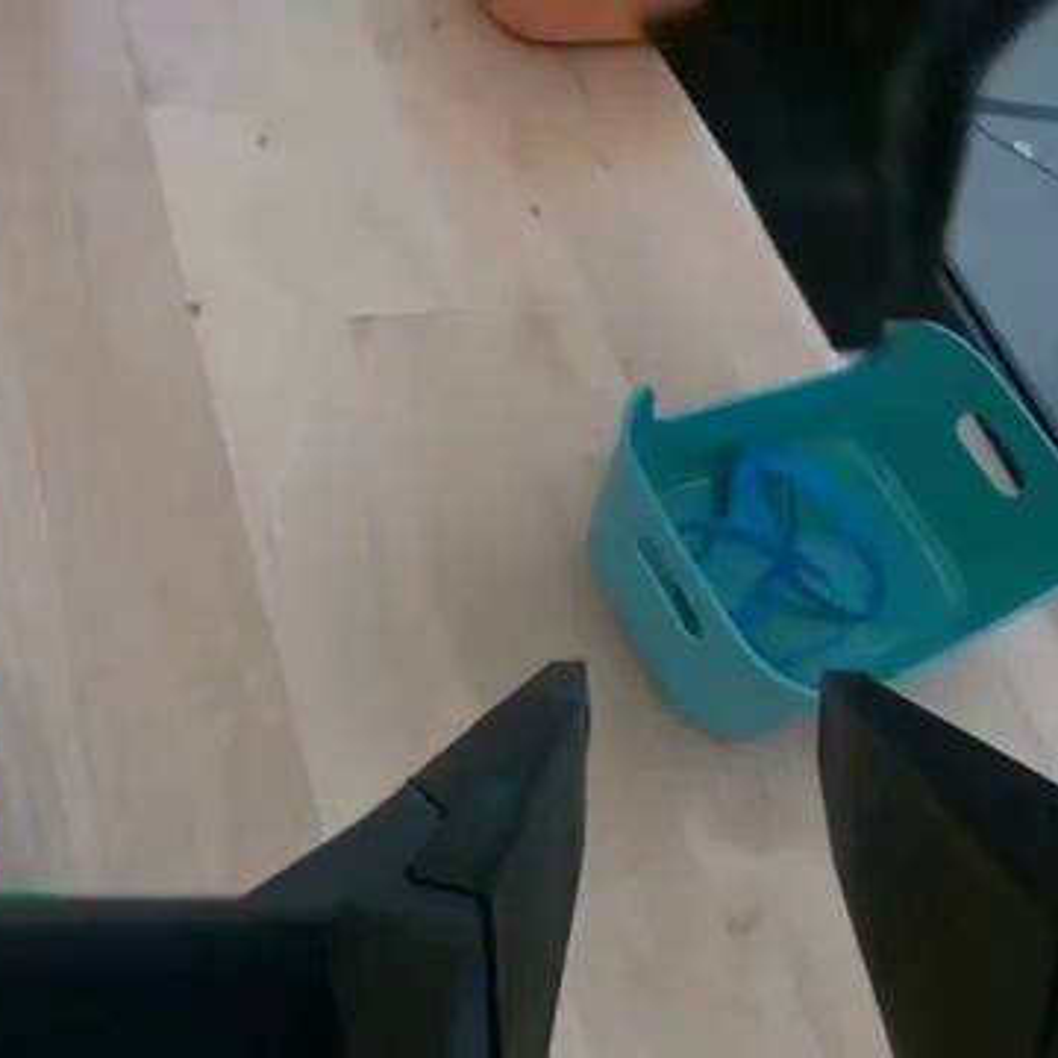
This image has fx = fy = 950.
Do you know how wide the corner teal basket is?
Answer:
10.3 centimetres.
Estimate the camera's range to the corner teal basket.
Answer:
33.7 centimetres.
